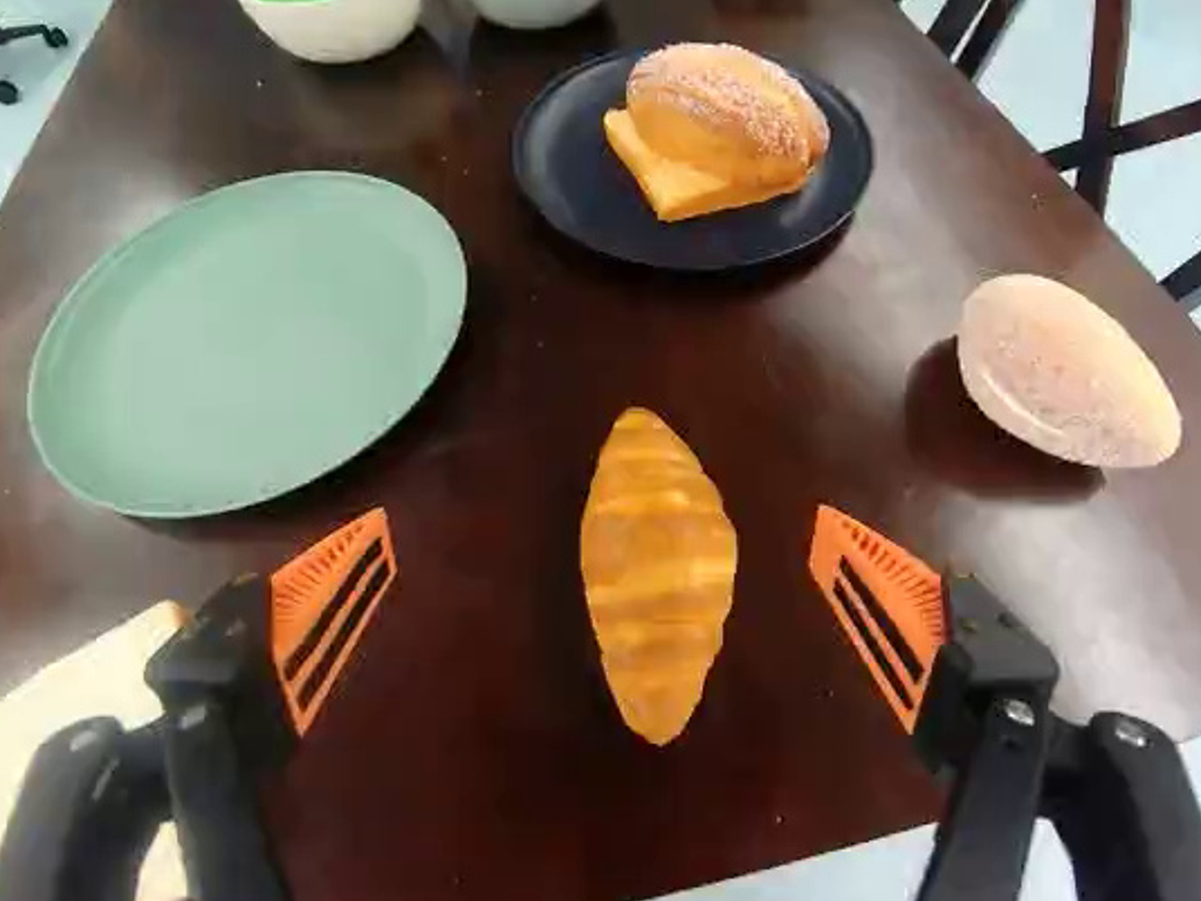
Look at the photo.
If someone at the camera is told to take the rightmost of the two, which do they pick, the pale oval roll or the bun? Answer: The pale oval roll
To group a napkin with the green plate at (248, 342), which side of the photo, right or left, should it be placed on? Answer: Left
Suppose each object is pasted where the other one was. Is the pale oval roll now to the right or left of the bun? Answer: Left
